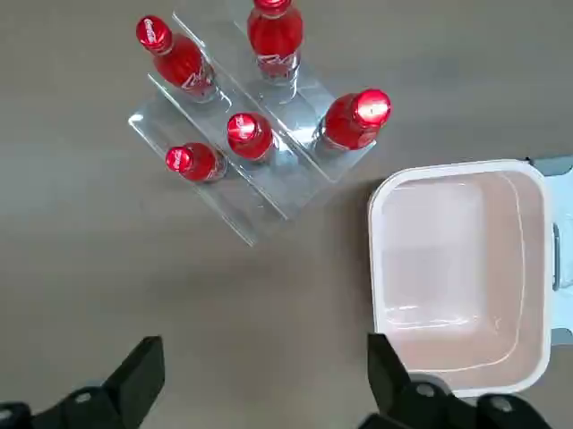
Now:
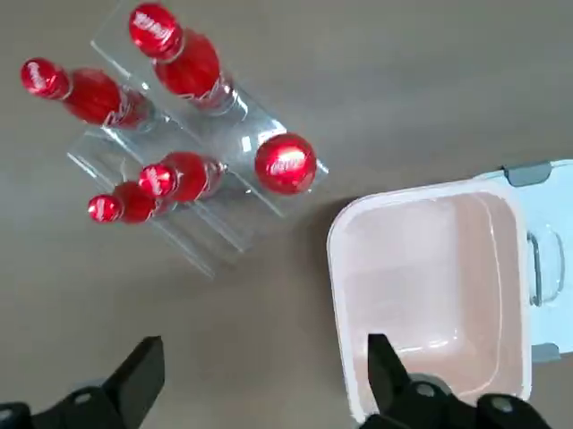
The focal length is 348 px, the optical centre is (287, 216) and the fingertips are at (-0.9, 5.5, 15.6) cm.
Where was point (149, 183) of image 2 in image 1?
[237, 129]
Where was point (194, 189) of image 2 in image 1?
[263, 146]
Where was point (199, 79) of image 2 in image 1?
[286, 43]
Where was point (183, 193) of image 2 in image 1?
[253, 148]
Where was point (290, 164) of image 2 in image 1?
[376, 110]
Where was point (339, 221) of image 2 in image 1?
[381, 191]
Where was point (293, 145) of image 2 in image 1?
[377, 95]
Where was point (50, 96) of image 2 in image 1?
[156, 49]
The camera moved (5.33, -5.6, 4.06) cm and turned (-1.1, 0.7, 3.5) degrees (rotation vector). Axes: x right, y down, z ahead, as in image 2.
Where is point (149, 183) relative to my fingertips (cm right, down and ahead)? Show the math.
Same point in image 1: (237, 129)
Lens distortion: small
Corrected for the turn = (237, 129) rotated by (1.1, -0.7, -3.5) degrees = (227, 125)
Disparity in x = 227 - 149 = 78 px
Pixels from centre = 227 - 287 = -60 px
Depth = (focal length * move right - pixels from centre * move ahead) / disparity = (348 * 5.33 - (-60) * 4.06) / 78 = (1854.84 - (-243.6)) / 78 = 2098.44 / 78 = 26.9 cm
Right of the camera = (x - centre x) * depth / focal length = (149 - 287) * 26.9 / 348 = -10.7 cm
Down from the camera = (y - centre y) * depth / focal length = (183 - 216) * 26.9 / 348 = -2.6 cm
From the fingertips = (right, down, depth) - fingertips = (-10.7, -2.6, 26.9) - (-0.9, 5.5, 15.6) = (-9.8, -8.1, 11.3) cm
Between the fingers? no
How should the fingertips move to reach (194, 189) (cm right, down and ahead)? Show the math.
Same point in image 1: (263, 146)
Lens distortion: small
Corrected for the turn = (263, 146) rotated by (1.1, -0.7, -3.5) degrees = (254, 141)
Disparity in x = 254 - 194 = 60 px
Pixels from centre = 254 - 287 = -33 px
Depth = (focal length * move right - pixels from centre * move ahead) / disparity = (348 * 5.33 - (-33) * 4.06) / 60 = (1854.84 - (-133.98)) / 60 = 1988.82 / 60 = 33.1 cm
Right of the camera = (x - centre x) * depth / focal length = (194 - 287) * 33.1 / 348 = -8.8 cm
Down from the camera = (y - centre y) * depth / focal length = (189 - 216) * 33.1 / 348 = -2.6 cm
From the fingertips = (right, down, depth) - fingertips = (-8.8, -2.6, 33.1) - (-0.9, 5.5, 15.6) = (-7.9, -8.1, 17.5) cm
Between the fingers? no
